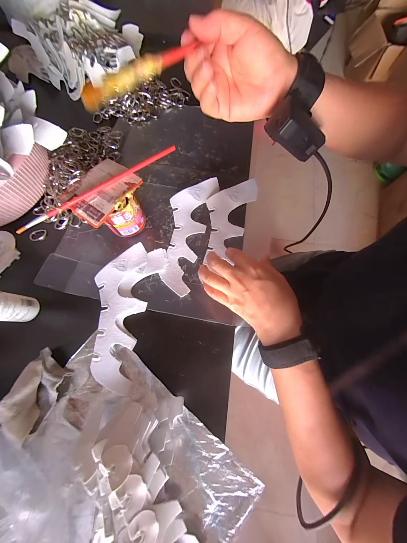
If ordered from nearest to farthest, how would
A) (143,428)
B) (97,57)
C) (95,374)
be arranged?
(143,428) < (95,374) < (97,57)

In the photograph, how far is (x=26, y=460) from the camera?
242 millimetres

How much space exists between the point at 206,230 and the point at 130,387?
0.876ft

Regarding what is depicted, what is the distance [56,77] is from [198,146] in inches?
14.53

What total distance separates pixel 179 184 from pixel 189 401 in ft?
1.169

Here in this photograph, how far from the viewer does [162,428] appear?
26.1cm

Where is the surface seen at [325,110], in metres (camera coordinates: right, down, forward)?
(0.136, -0.180, 0.226)

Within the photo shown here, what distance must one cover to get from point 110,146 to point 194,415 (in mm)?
489

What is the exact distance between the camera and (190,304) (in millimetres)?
312

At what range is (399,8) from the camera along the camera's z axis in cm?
132.0

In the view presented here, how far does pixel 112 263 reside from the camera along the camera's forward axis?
0.329 metres

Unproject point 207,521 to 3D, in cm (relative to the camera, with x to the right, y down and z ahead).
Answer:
(0.5, 30.0, 24.3)

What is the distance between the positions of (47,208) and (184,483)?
473 mm

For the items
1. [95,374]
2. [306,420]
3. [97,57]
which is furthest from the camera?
[97,57]

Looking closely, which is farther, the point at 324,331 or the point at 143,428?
the point at 324,331

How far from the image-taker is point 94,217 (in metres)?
0.286

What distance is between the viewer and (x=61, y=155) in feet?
1.195

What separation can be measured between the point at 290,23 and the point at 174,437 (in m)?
1.403

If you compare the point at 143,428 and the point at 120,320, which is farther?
the point at 120,320

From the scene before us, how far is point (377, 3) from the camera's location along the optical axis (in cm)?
133.4

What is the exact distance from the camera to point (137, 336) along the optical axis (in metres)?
0.305

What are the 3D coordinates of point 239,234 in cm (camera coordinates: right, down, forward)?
(6.2, -6.3, 34.7)

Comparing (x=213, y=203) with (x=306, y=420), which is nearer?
(x=306, y=420)
